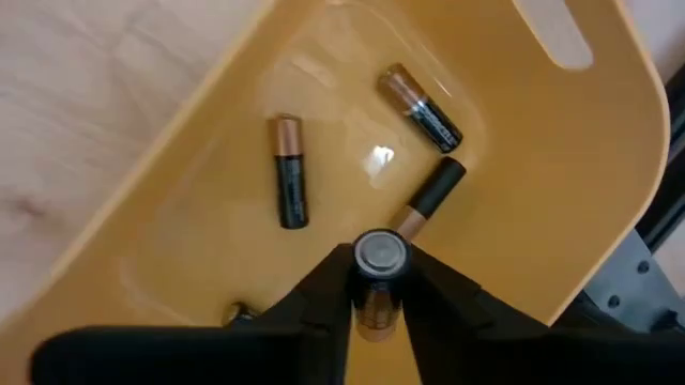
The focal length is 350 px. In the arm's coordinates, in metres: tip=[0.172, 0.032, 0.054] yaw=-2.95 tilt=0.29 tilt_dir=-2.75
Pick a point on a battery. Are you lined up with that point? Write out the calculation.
Battery: pixel (380, 268)
Where the gripper would land: (329, 195)
Error right in the image ≈ -0.010 m (measured in the arm's xy plane; from this camera angle, the point appears right of the landing spot)
Error up in the image ≈ 0.009 m (measured in the arm's xy plane; from this camera angle, the point appears below the landing spot)
Image right, in the arm's axes = (cos(yaw), sin(yaw)) = (cos(-2.95), sin(-2.95)) = (-0.982, -0.190)
Image up, in the arm's axes = (-sin(yaw), cos(yaw)) = (0.190, -0.982)
Move = error right × image right + error up × image up = -0.010 × (-0.982, -0.190) + 0.009 × (0.190, -0.982) = (0.012, -0.007) m
Goal = tip + move = (0.172, 0.032) + (0.012, -0.007) = (0.184, 0.025) m
Distance to move = √(0.012² + (-0.007)²) = 0.014 m
Lined up (within 0.02 m)? 0.014 < 0.02, so yes
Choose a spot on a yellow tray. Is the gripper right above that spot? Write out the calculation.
Yellow tray: pixel (557, 182)
Where the gripper would land: (329, 195)
Error right in the image ≈ 0.082 m
Error up in the image ≈ 0.014 m
Image right, in the arm's axes = (cos(yaw), sin(yaw)) = (cos(-2.95), sin(-2.95)) = (-0.982, -0.190)
Image up, in the arm's axes = (-sin(yaw), cos(yaw)) = (0.190, -0.982)
Move = error right × image right + error up × image up = 0.082 × (-0.982, -0.190) + 0.014 × (0.190, -0.982) = (-0.078, -0.029) m
Goal = tip + move = (0.172, 0.032) + (-0.078, -0.029) = (0.094, 0.003) m
Distance to move = √((-0.078)² + (-0.029)²) = 0.083 m
Lined up (within 0.02 m)? 0.083 ≥ 0.02, so no
